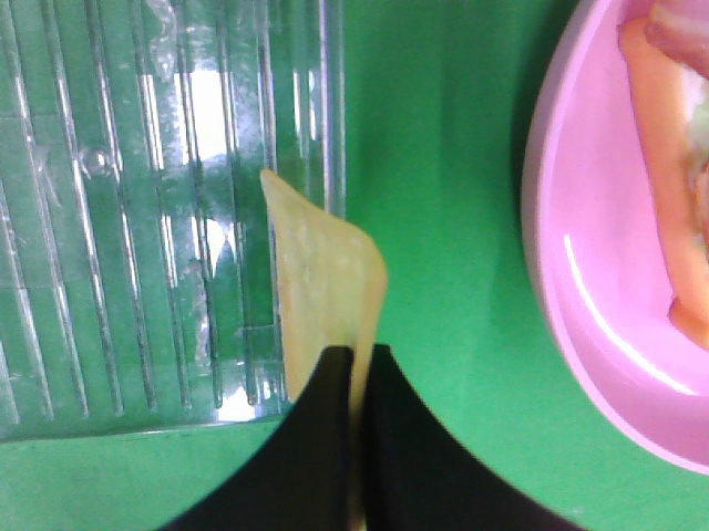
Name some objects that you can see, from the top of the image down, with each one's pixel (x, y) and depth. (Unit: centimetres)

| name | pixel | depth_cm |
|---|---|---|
| pink food piece | [679, 28] | 14.2 |
| clear plastic tray | [137, 136] | 15.7 |
| pink bowl | [595, 260] | 18.2 |

